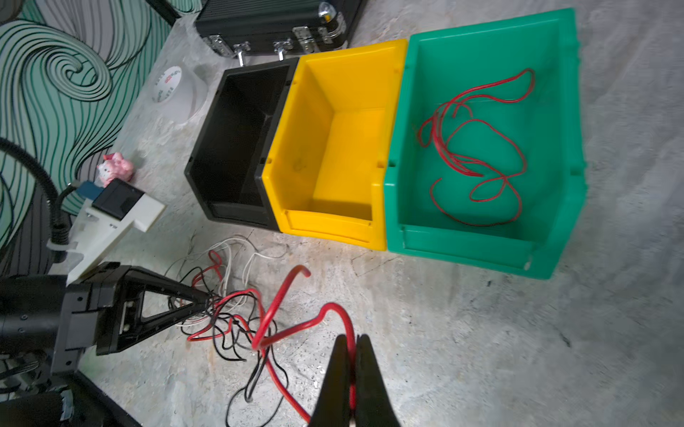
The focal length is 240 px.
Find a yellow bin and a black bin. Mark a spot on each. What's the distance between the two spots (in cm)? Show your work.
Yellow bin: at (326, 162), depth ~ 30.4 cm
Black bin: at (224, 168), depth ~ 31.7 cm
Difference across the image ~ 13.6 cm
Depth difference = 31.7 - 30.4 = 1.3 cm
Distance = sqrt(difference across the image**2 + depth difference**2) = sqrt(13.6**2 + 1.3**2) = 13.7 cm
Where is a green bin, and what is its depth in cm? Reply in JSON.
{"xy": [461, 58], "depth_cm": 21.6}
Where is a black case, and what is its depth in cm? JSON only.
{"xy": [253, 25], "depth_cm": 36.6}
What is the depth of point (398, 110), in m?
0.199
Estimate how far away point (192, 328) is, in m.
0.305
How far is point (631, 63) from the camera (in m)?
0.220
